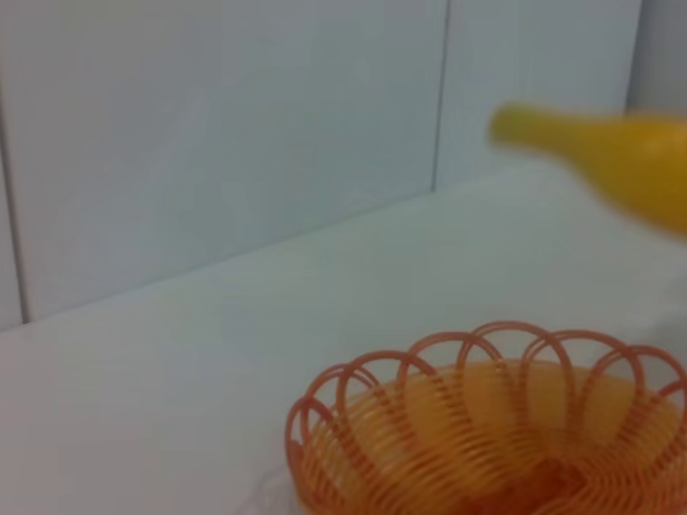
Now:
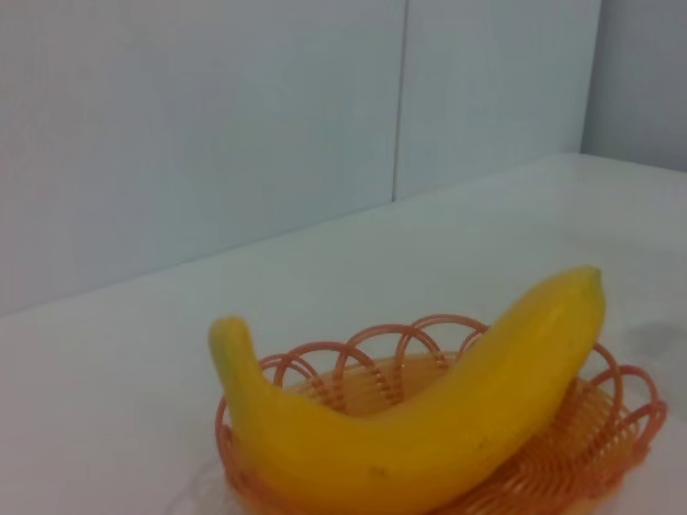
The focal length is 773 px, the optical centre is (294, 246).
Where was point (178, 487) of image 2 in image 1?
[241, 496]
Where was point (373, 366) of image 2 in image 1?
[434, 375]
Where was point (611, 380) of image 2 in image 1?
[680, 392]
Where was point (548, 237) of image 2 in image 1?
[595, 228]
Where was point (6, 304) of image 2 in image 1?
[57, 303]
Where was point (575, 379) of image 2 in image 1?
[642, 389]
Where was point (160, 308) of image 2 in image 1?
[208, 306]
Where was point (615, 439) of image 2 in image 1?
[685, 452]
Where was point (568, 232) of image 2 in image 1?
[614, 223]
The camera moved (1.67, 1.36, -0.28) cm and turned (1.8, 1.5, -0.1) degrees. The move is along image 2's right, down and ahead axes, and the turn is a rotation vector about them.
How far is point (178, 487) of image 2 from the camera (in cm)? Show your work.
Match in image 1: (241, 496)
Lens distortion: small
Without the rotation = (241, 496) rotated by (-1.8, -1.5, 0.1) degrees = (219, 524)
Disparity in x = 219 − 178 = 41 px
Pixels from centre = 219 − 294 = -75 px
Depth = (focal length × move right − pixels from centre × move ahead) / disparity = (773 × 1.67 − (-75) × (-0.28)) / 41 = (1290.91 − 21) / 41 = 1269.91 / 41 = 31.0 cm
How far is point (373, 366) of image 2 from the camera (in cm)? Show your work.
Match in image 1: (434, 375)
Lens distortion: small
Without the rotation = (434, 375) rotated by (-1.8, -1.5, 0.1) degrees = (414, 400)
Disparity in x = 414 − 373 = 41 px
Pixels from centre = 414 − 294 = 120 px
Depth = (focal length × move right − pixels from centre × move ahead) / disparity = (773 × 1.67 − 120 × (-0.28)) / 41 = (1290.91 − (-33.6)) / 41 = 1324.51 / 41 = 32.3 cm
